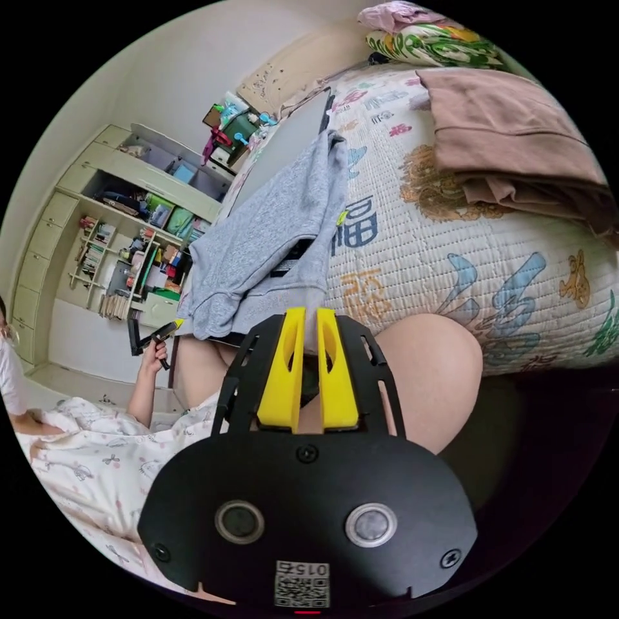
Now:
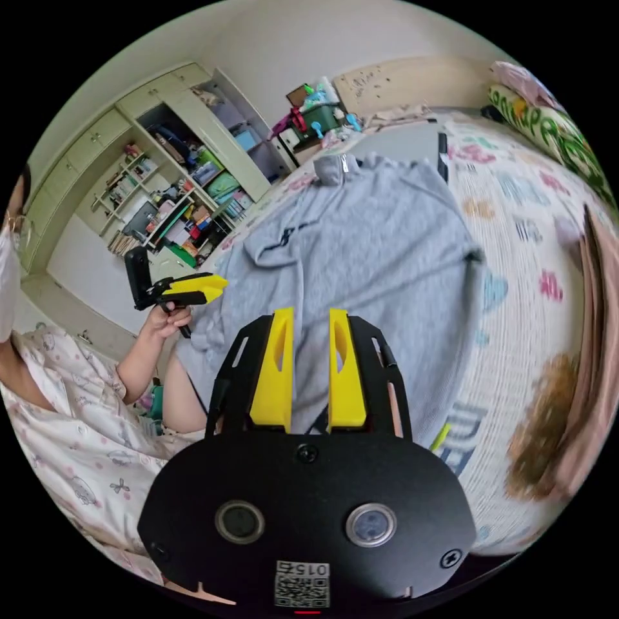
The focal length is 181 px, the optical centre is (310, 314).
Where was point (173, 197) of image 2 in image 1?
[140, 248]
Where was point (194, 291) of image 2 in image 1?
moved
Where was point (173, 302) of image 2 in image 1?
moved
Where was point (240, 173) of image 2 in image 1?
[190, 204]
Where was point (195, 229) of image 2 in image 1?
[170, 268]
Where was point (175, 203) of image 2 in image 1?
[144, 251]
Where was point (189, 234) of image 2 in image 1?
[166, 275]
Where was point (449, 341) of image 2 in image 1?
[332, 183]
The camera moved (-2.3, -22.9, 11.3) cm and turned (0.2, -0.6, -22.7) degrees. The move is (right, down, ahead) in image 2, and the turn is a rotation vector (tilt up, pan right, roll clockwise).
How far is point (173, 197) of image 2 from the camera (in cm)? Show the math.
Match in image 1: (140, 248)
Lens distortion: too large to triangulate
Depth: about 170.3 cm
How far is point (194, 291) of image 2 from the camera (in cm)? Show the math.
Match in image 1: it moved, so can't triangulate
Depth: about 26.8 cm
